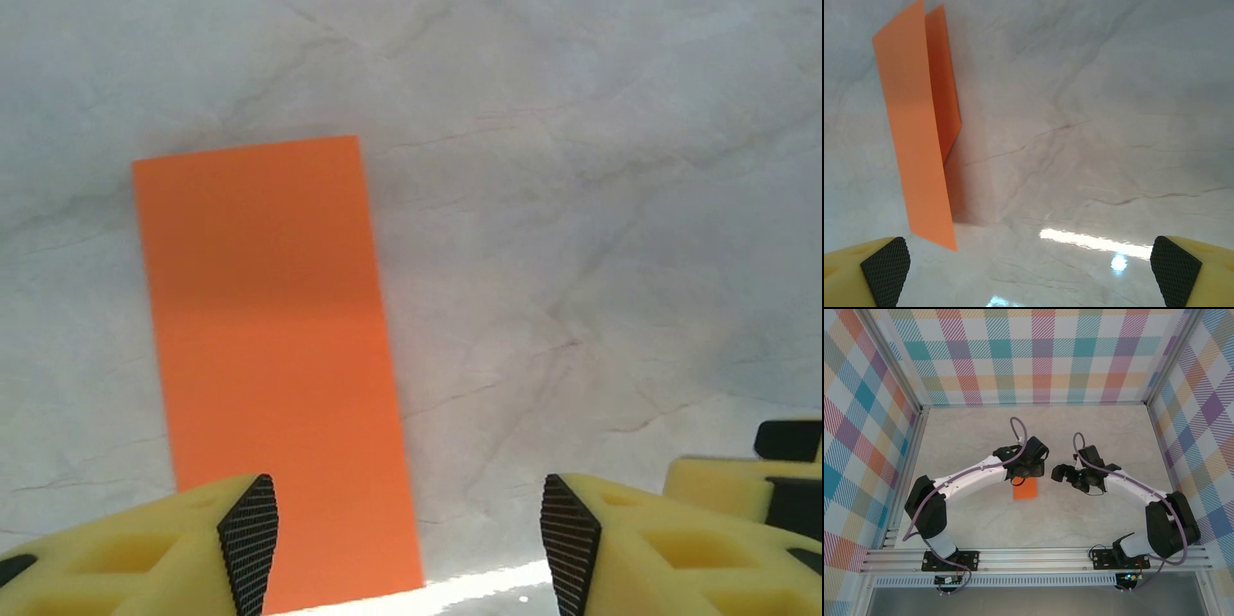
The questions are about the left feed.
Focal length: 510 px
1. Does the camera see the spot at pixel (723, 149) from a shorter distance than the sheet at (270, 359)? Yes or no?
no
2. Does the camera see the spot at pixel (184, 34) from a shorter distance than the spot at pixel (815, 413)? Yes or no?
yes
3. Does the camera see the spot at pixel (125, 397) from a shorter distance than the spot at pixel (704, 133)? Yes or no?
yes
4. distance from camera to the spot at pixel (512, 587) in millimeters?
231 millimetres
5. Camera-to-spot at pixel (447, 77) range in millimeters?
245 millimetres
